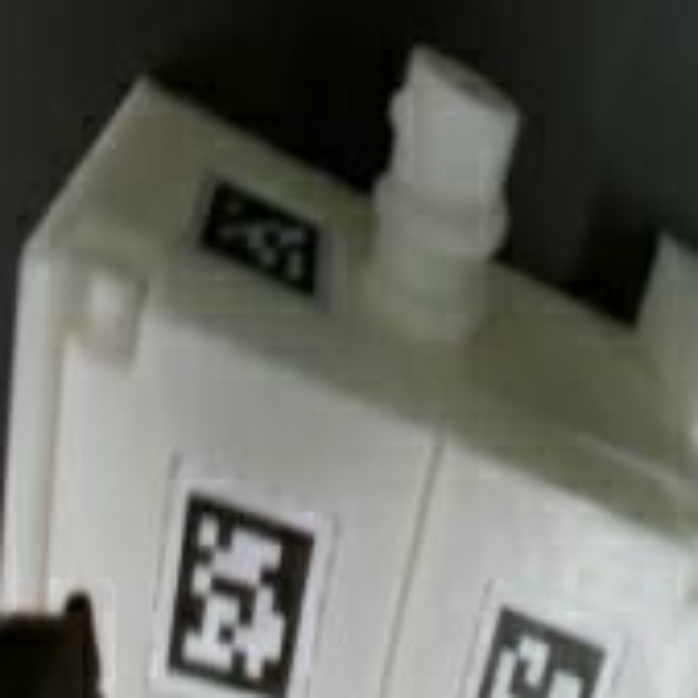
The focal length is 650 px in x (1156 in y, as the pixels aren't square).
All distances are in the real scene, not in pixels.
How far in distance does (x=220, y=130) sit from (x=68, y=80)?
0.03 meters

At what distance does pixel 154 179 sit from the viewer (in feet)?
0.39

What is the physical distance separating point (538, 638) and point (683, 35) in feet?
0.28

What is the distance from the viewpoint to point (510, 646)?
11.1 centimetres

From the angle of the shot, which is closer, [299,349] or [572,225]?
[299,349]

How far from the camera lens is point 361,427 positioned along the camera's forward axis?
3.93 inches

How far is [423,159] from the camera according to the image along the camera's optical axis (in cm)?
11.2

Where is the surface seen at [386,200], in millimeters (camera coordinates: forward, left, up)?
(117, -7, 15)

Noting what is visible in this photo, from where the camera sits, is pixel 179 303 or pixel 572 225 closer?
pixel 179 303

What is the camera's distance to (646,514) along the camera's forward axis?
0.11 meters

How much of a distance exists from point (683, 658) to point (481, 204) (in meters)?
0.06

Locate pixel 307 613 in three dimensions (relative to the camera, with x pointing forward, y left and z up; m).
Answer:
(0.108, 0.007, -0.024)

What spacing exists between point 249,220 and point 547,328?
0.07 meters

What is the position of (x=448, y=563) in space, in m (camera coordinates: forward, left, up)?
(0.106, -0.016, -0.020)

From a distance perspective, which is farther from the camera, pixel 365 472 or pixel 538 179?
pixel 538 179

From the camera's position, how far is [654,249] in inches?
6.06

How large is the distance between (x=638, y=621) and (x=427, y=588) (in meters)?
0.04

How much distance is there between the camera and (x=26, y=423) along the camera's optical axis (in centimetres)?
9.8

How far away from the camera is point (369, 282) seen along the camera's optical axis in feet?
0.39

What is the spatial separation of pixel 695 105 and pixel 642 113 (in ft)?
0.04

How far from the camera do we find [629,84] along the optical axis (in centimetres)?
14.5
